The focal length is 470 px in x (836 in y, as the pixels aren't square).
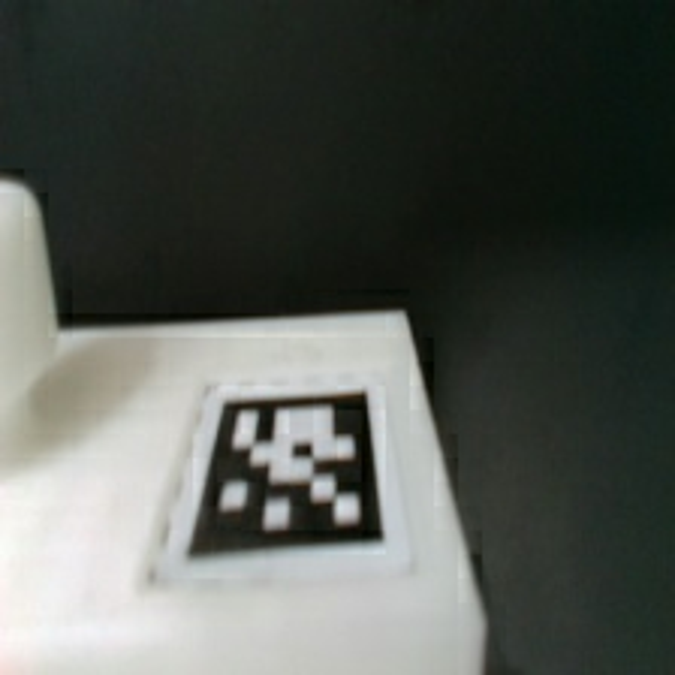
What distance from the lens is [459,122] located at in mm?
87

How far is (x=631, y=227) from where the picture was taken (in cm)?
9.2

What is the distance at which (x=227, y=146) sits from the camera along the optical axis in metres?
0.087

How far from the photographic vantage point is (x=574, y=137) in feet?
0.291

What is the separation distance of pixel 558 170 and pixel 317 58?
4.6cm

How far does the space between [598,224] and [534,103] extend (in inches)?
0.74

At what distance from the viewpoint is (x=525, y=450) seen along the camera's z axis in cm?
10.0

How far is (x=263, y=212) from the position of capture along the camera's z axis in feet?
0.292

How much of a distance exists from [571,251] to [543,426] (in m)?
0.021

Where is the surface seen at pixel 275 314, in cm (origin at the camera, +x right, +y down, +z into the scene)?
(-1.3, -0.2, 9.3)

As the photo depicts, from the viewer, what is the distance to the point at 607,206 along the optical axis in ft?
0.300

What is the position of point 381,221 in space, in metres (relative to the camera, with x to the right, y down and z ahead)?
(0.007, -0.012, 0.090)

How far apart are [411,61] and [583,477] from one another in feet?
0.202

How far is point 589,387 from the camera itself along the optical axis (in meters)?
0.098
